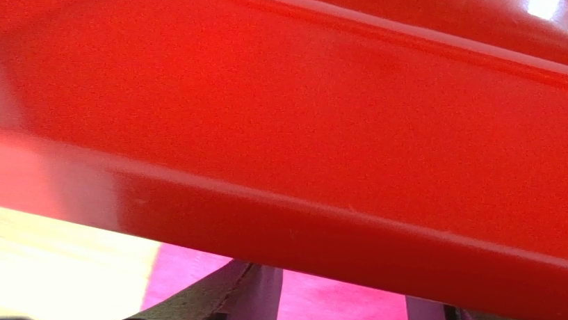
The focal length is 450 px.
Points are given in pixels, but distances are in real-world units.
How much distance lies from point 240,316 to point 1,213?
0.14 metres

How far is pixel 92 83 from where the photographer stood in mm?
89

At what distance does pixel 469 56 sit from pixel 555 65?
23 mm

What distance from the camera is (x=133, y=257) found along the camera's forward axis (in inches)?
7.22

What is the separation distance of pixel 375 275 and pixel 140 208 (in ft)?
0.14

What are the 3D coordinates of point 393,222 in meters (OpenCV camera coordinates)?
(0.018, 0.010, 0.072)

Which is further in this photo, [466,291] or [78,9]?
[78,9]

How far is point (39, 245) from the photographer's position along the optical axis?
0.622ft

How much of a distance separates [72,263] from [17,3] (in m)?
0.12

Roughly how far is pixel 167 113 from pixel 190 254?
0.10 m

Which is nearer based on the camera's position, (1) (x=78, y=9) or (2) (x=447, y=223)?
(2) (x=447, y=223)

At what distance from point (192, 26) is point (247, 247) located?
0.05 m

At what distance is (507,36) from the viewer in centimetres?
11.1

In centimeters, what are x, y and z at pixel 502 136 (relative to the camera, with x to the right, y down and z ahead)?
(4.5, -0.5, 8.9)

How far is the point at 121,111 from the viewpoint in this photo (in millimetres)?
84

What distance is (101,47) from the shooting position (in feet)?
0.32

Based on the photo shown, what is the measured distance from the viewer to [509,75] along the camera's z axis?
10.7cm

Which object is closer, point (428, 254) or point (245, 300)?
point (428, 254)

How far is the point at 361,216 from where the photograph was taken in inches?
2.83

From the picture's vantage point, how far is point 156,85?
3.55 inches

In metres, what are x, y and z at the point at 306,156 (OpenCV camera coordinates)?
(0.004, -0.001, 0.080)
